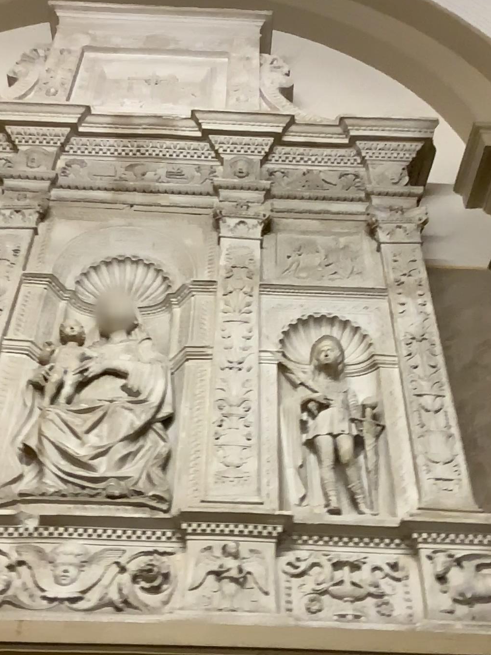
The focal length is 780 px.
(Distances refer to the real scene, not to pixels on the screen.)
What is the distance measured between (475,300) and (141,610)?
5.65 feet

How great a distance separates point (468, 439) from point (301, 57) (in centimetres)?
235

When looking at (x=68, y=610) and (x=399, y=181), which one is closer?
(x=68, y=610)

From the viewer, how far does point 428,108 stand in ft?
11.8

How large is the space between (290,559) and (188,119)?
193 centimetres

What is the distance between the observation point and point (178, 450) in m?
2.12

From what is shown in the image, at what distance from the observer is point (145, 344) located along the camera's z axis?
8.04 feet

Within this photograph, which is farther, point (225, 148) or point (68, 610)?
point (225, 148)

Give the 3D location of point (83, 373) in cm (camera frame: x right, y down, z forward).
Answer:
(-49, 14, 232)

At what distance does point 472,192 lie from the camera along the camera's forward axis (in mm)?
3165

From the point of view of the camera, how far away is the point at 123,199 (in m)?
2.91

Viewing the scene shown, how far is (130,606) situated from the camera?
69.5 inches

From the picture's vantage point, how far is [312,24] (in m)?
4.06

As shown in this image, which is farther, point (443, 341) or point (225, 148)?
point (225, 148)

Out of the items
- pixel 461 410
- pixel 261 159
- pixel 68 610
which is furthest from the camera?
pixel 261 159

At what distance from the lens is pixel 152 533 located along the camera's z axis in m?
1.91

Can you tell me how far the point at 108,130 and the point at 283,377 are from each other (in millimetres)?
1350

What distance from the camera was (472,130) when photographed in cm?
311

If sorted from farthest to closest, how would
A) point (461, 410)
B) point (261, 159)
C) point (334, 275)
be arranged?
point (261, 159), point (334, 275), point (461, 410)

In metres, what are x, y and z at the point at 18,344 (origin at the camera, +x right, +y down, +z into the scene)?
(-0.70, 0.05, 2.39)

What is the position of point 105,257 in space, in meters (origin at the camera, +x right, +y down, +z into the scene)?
(-0.49, -0.24, 2.74)

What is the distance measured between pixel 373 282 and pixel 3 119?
1586 mm

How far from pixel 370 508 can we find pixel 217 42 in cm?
237
